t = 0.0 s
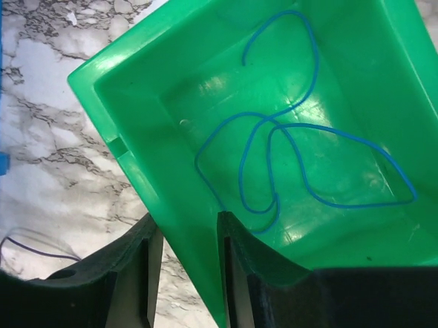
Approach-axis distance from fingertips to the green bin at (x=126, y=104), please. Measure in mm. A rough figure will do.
33 mm
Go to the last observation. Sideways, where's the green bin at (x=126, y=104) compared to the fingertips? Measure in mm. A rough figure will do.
Left 29 mm
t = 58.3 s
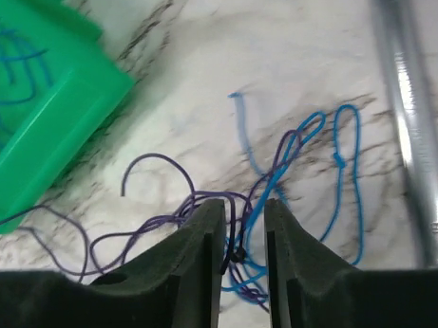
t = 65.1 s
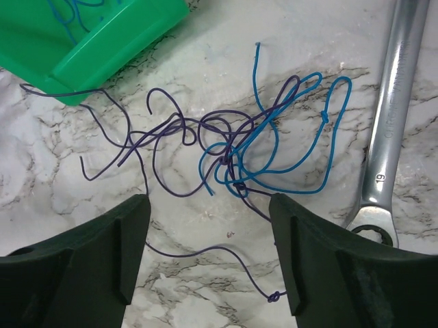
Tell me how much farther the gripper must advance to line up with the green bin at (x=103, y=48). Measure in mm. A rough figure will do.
96 mm
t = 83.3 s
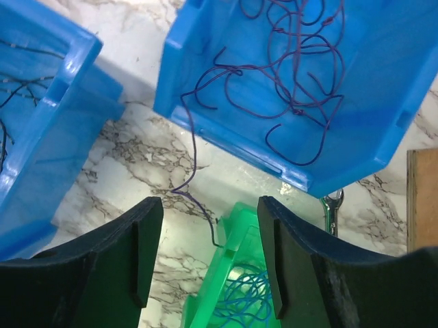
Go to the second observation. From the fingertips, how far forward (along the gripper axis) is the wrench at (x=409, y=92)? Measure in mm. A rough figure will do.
58 mm
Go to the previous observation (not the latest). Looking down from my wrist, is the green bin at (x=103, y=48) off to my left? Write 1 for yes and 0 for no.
1
